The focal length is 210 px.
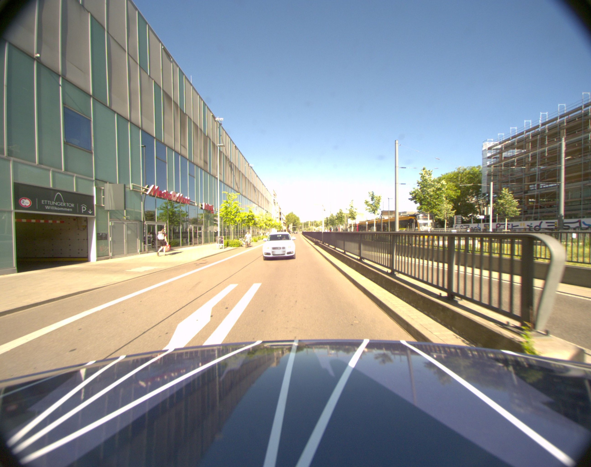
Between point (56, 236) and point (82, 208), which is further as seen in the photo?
point (56, 236)

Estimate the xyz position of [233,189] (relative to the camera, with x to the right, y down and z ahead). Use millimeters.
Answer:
(-11045, -8138, 36308)

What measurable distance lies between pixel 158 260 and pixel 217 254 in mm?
4454

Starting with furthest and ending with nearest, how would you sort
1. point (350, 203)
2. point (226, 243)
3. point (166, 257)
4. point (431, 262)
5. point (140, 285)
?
point (350, 203)
point (226, 243)
point (166, 257)
point (140, 285)
point (431, 262)

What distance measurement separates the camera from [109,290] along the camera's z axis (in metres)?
7.04

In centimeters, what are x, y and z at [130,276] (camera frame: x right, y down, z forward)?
(-722, 175, 900)

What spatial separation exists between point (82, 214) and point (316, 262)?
12643 millimetres

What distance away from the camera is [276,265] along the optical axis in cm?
1102

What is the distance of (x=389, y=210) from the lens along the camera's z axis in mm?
23386

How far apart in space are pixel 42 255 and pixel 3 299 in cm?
924

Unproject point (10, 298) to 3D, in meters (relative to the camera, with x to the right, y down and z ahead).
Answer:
(-8.07, 1.77, 5.85)

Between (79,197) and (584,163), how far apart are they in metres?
61.8

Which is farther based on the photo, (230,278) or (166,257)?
(166,257)

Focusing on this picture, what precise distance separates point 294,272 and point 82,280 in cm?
821

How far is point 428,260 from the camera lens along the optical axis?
3492mm

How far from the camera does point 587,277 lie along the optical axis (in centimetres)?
552

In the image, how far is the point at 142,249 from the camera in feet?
49.7

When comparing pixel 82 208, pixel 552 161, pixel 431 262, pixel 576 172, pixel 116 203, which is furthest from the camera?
pixel 552 161

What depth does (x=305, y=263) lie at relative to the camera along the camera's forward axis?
11.3 m

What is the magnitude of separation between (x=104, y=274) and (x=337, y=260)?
1054 cm

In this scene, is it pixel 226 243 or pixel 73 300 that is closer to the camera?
pixel 73 300

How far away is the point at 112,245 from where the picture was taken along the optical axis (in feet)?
41.9

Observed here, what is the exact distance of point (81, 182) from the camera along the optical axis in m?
10.9
